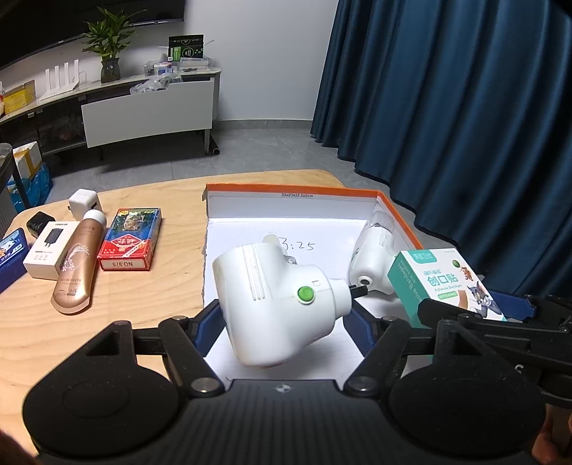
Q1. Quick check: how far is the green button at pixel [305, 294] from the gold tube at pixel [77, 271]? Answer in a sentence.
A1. Measured in 3D, the distance from the green button at pixel [305, 294] to the gold tube at pixel [77, 271] is 23.5 centimeters.

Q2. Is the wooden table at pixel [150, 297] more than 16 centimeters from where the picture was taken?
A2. yep

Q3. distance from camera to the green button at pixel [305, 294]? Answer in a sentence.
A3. In camera coordinates, the green button at pixel [305, 294] has a depth of 11.5 centimeters.

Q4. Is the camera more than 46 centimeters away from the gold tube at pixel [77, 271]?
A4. nope

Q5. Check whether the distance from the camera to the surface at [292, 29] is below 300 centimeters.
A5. yep

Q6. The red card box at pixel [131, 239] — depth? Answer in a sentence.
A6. The distance between the lens and the red card box at pixel [131, 239] is 24.9 centimeters.

